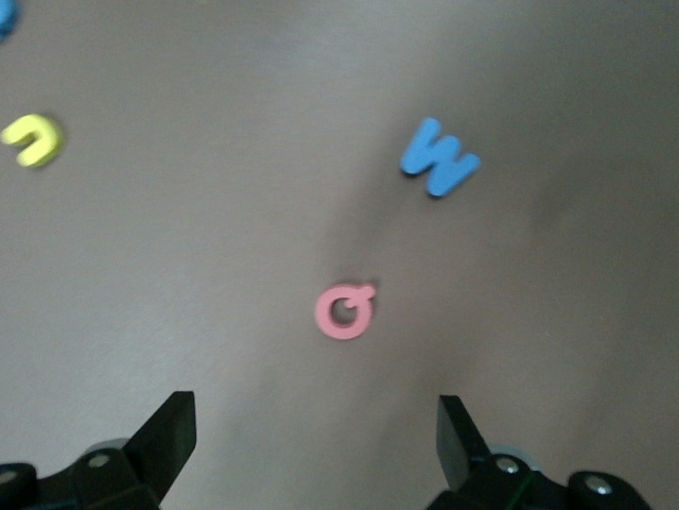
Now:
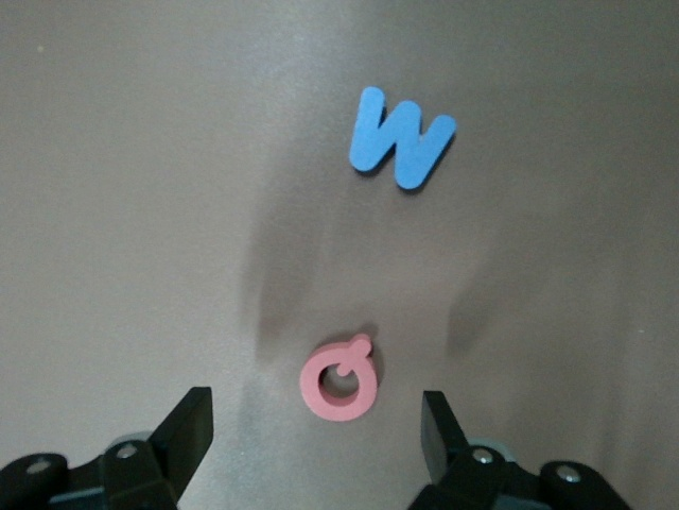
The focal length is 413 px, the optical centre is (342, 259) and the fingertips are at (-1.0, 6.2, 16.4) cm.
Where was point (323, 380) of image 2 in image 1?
[333, 307]
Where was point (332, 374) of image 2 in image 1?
[340, 304]
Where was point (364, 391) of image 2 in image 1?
[360, 321]
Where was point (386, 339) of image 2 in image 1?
[386, 291]
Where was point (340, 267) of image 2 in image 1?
[368, 233]
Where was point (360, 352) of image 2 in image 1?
[365, 294]
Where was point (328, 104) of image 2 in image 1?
[397, 122]
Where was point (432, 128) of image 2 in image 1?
[463, 159]
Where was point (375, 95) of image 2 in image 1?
[432, 124]
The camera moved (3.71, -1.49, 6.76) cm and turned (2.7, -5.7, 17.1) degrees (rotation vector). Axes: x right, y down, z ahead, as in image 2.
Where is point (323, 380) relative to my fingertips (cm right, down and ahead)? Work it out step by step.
Same point in image 1: (333, 307)
Lens distortion: small
With the camera's turn undone = (333, 307) rotated by (-2.7, 5.7, -17.1) degrees = (391, 321)
Disparity in x = 391 − 323 = 68 px
Pixels from centre = 391 − 342 = 49 px
Depth = (focal length × move right − pixels from centre × move ahead) ÷ disparity = (413 × 3.71 − 49 × 6.76) ÷ 68 = (1532.23 − 331.24) ÷ 68 = 1200.99 ÷ 68 = 17.7 cm
Right of the camera = (x − centre x) × depth ÷ focal length = (323 − 342) × 17.7 ÷ 413 = -0.8 cm
Down from the camera = (y − centre y) × depth ÷ focal length = (380 − 259) × 17.7 ÷ 413 = 5.2 cm
From the fingertips = (right, down, depth) − fingertips = (-0.8, 5.2, 17.7) − (-1.0, 6.2, 16.4) = (0.2, -1.0, 1.3) cm
Between the fingers? maybe
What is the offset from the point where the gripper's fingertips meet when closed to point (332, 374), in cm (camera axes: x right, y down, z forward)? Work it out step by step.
Same point in image 1: (340, 304)
Lens distortion: small
With the camera's turn undone = (340, 304) rotated by (-2.7, 5.7, -17.1) degrees = (397, 316)
Disparity in x = 397 − 332 = 65 px
Pixels from centre = 397 − 342 = 55 px
Depth = (focal length × move right − pixels from centre × move ahead) ÷ disparity = (413 × 3.71 − 55 × 6.76) ÷ 65 = (1532.23 − 371.8) ÷ 65 = 1160.43 ÷ 65 = 17.9 cm
Right of the camera = (x − centre x) × depth ÷ focal length = (332 − 342) × 17.9 ÷ 413 = -0.4 cm
Down from the camera = (y − centre y) × depth ÷ focal length = (374 − 259) × 17.9 ÷ 413 = 5.0 cm
From the fingertips = (right, down, depth) − fingertips = (-0.4, 5.0, 17.9) − (-1.0, 6.2, 16.4) = (0.6, -1.2, 1.5) cm
Between the fingers? maybe
